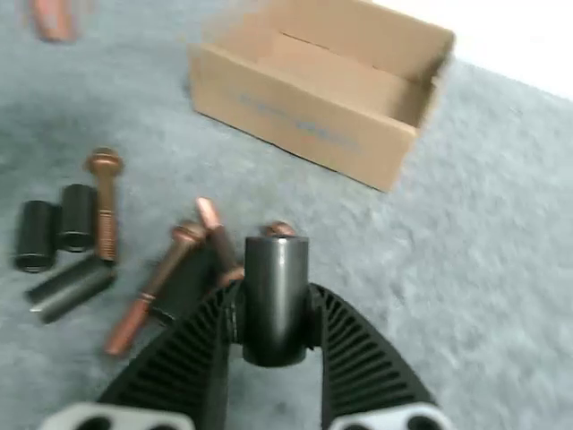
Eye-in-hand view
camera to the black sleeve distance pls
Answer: approximately 117 mm
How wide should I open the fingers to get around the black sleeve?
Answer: approximately 18 mm
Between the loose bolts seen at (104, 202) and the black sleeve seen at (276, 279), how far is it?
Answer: approximately 147 mm
